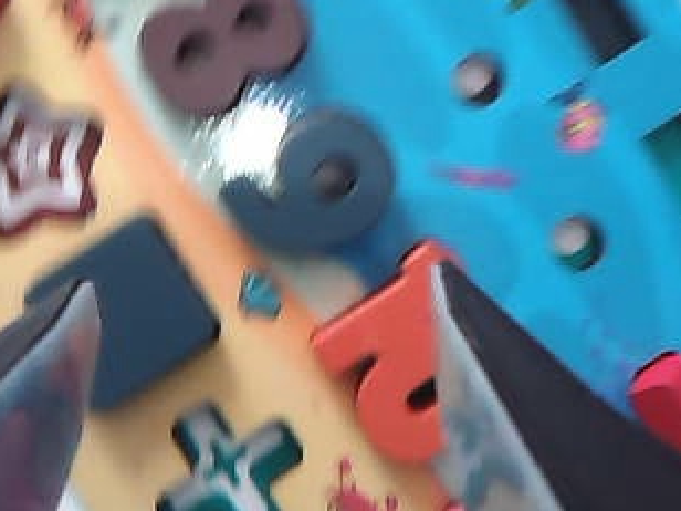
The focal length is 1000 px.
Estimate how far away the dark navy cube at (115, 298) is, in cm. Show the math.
Physical size ≈ 3.1 cm
Opposite edges: (84, 251), (165, 375)
Size in the image = √((165 − 84)² + (375 − 251)²) = 148 px
Depth = focal length × physical size ÷ size in the image = 1000 × 3.1 ÷ 148 = 20.9 cm
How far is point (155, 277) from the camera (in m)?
0.213
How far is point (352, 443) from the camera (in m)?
0.223
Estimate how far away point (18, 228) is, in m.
0.220
